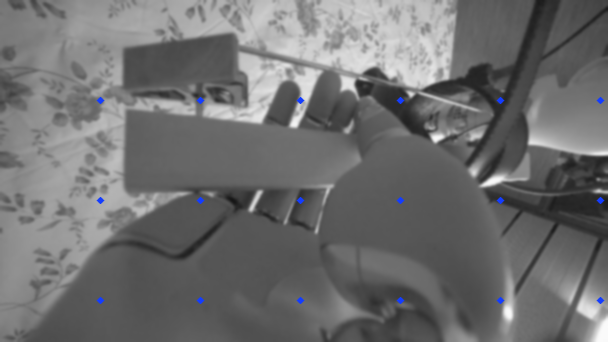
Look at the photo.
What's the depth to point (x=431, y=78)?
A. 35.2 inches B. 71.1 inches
A
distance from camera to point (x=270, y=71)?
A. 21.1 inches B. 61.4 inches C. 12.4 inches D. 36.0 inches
A
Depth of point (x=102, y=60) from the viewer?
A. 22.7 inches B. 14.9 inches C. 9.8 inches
B
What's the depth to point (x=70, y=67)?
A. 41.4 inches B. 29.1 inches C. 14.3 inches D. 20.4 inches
C
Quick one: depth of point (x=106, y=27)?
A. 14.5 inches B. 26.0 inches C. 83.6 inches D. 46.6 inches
A
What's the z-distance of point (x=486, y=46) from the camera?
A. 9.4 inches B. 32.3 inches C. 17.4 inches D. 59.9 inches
D
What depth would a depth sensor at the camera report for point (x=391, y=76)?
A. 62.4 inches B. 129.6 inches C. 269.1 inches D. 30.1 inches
D
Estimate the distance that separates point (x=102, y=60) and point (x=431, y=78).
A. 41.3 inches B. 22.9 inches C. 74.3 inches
A
